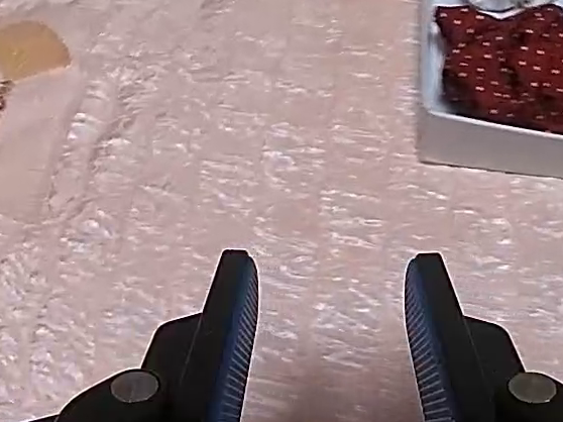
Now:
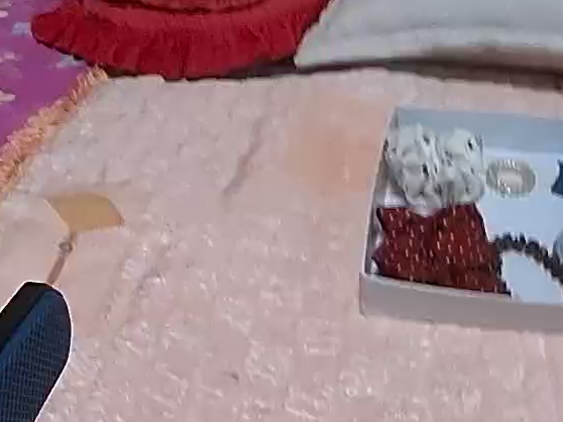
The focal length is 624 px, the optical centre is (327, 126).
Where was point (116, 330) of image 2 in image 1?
[63, 226]
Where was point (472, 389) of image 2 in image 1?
out of view
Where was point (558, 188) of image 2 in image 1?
out of view
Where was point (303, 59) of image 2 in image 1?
out of view
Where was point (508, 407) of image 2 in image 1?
out of view
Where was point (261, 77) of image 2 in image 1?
out of view
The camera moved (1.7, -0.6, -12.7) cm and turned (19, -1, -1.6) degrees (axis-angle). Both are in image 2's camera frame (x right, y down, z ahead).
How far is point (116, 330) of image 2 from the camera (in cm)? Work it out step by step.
In image 1: (63, 226)
Lens distortion: too large to triangulate
Estimated depth: about 35.4 cm
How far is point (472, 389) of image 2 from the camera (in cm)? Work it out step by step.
In image 1: out of view, so can't triangulate
Estimated depth: about 32.0 cm
